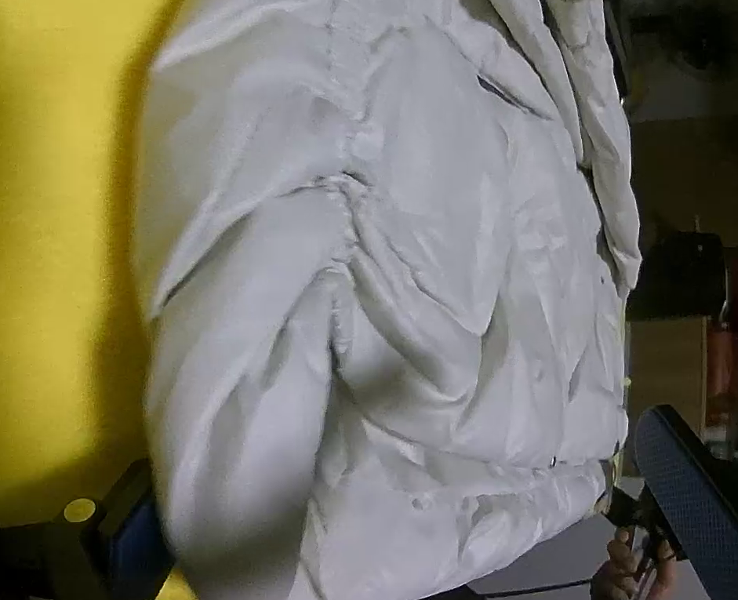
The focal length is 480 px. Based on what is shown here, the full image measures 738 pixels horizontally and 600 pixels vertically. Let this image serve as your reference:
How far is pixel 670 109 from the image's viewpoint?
2.374m

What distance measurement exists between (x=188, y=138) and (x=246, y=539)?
86mm

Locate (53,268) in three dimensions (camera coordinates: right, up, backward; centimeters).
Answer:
(-7.3, 0.6, -9.4)

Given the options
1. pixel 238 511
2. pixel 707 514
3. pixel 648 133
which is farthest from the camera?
pixel 648 133

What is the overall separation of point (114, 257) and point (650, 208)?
2784mm

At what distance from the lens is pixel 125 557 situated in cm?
7.2

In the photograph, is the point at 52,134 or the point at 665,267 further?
the point at 665,267

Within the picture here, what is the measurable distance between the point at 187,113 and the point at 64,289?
0.161 feet

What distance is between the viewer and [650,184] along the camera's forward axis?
2.371 meters

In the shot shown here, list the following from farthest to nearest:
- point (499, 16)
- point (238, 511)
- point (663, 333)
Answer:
point (663, 333), point (499, 16), point (238, 511)

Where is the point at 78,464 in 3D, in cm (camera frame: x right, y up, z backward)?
(-7.2, -4.0, -9.7)

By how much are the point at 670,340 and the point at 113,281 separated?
2215mm

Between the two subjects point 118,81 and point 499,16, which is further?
point 499,16

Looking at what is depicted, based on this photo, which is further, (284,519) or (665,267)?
(665,267)

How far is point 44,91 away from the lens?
8.6cm

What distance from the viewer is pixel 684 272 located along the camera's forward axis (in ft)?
2.821

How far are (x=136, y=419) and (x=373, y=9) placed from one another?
148mm

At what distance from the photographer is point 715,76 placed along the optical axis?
5.507ft

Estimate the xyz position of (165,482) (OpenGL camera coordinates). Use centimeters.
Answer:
(-4.1, -3.6, -8.5)

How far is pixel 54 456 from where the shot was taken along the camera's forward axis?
0.303ft

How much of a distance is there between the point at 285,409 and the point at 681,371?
2.162 metres

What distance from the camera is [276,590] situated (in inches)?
3.82

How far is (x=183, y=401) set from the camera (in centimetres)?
8.7
